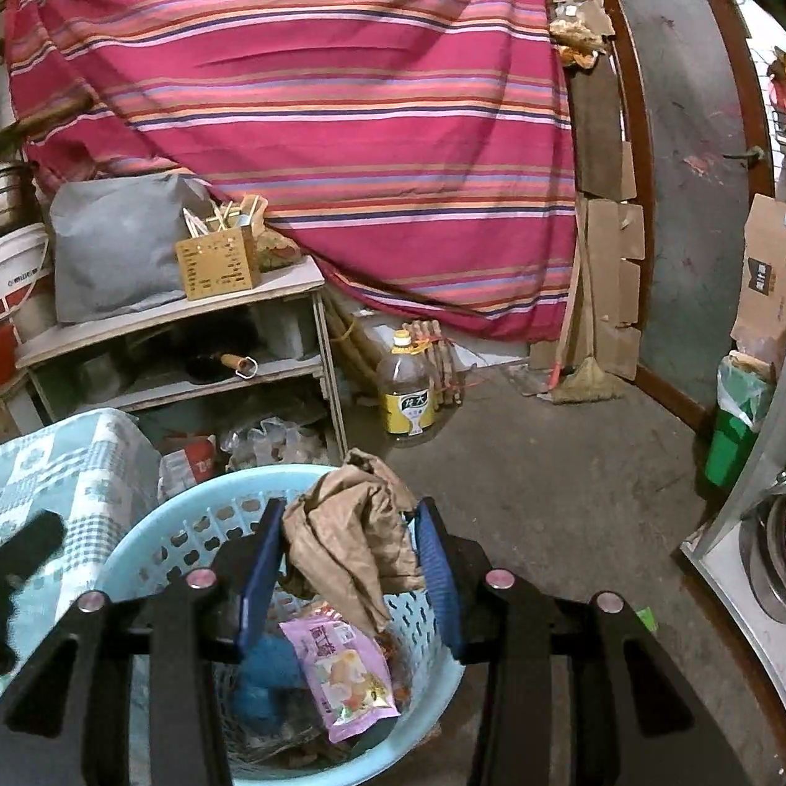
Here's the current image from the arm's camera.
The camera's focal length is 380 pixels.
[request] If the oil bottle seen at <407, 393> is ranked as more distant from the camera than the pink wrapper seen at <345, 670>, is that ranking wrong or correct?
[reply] correct
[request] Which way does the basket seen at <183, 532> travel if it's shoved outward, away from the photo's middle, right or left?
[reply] left
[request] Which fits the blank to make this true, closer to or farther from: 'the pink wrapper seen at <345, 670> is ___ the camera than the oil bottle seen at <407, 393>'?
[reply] closer to
